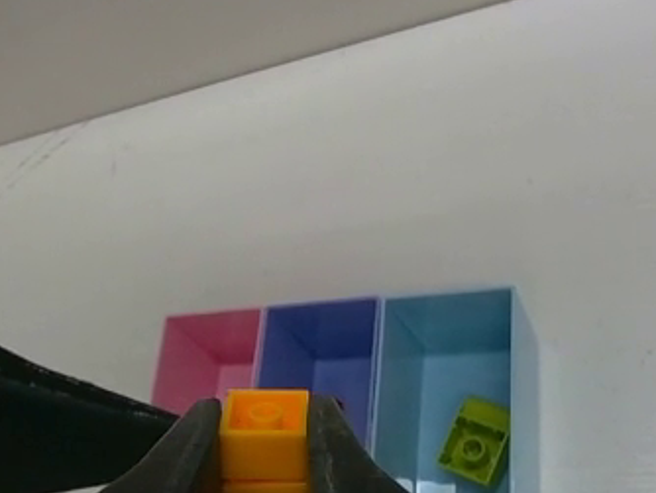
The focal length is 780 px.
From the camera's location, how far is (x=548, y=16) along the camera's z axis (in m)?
0.573

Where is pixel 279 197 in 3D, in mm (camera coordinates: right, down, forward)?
(-37, -37, 597)

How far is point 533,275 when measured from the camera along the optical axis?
0.481 meters

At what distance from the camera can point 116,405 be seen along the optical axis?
171 mm

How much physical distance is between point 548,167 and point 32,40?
1.418ft

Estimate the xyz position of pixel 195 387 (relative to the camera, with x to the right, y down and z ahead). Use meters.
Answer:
(-0.089, 0.094, 0.509)

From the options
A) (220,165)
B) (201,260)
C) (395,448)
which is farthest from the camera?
(220,165)

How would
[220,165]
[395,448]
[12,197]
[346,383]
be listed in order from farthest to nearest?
[12,197] > [220,165] > [346,383] > [395,448]

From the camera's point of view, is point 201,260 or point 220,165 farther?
point 220,165

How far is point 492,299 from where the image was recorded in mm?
418

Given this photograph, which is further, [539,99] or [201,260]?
[201,260]

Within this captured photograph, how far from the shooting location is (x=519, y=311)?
1.331 feet

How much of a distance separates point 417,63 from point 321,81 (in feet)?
0.264

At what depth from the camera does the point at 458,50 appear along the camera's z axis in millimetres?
592

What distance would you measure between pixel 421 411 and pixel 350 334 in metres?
0.063

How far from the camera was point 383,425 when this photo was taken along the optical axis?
16.22 inches

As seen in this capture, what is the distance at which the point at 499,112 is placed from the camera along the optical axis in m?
0.550

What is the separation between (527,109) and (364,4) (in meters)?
0.154

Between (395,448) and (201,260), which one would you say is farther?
(201,260)

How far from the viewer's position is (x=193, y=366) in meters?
0.509

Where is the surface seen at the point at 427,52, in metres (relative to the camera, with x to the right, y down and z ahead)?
(0.074, -0.146, 0.605)

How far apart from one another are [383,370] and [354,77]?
285mm

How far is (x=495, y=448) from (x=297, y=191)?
0.834ft
